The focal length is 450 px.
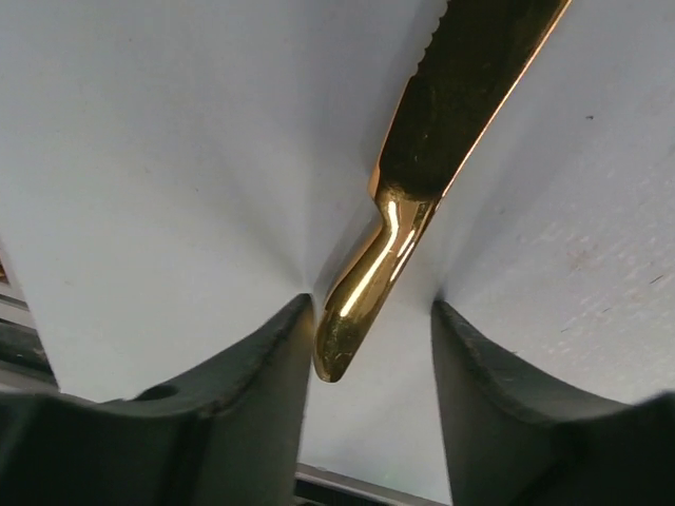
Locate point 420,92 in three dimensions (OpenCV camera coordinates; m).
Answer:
(0.017, -0.034, 0.094)

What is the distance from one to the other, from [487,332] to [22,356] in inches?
11.15

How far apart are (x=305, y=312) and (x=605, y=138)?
0.09 m

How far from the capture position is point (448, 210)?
0.12 m

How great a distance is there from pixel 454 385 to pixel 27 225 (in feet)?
0.50

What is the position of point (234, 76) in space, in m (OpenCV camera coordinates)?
(-0.023, -0.040, 0.105)

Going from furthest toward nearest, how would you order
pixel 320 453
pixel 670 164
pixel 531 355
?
pixel 320 453
pixel 531 355
pixel 670 164

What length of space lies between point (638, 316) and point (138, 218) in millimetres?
160

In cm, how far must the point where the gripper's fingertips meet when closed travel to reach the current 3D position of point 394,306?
1.1

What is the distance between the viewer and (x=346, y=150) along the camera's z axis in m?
0.11

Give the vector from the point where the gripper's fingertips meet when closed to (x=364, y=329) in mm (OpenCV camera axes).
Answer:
(-1, 8, 6)

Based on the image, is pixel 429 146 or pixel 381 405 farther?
pixel 381 405

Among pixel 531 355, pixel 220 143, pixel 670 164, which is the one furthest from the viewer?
pixel 531 355

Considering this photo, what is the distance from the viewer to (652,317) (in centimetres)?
13.2

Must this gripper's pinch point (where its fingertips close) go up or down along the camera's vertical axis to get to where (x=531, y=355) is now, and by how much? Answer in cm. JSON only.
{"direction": "down", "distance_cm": 1.9}

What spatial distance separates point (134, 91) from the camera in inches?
4.49

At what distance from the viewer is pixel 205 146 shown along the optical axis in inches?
4.79

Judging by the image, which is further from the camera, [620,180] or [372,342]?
[372,342]

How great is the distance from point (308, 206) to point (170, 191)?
1.65 inches

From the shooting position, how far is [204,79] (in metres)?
0.11

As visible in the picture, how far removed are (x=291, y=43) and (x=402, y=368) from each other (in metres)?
0.13

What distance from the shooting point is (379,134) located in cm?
10.6

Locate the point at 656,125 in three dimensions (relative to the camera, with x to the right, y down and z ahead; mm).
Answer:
(68, -27, 90)

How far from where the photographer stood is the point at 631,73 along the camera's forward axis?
0.276ft

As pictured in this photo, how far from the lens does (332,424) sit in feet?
0.80

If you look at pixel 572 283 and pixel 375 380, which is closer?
pixel 572 283

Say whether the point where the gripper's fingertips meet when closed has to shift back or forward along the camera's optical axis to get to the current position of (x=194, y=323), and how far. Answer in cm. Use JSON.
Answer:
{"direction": "forward", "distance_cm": 4.3}
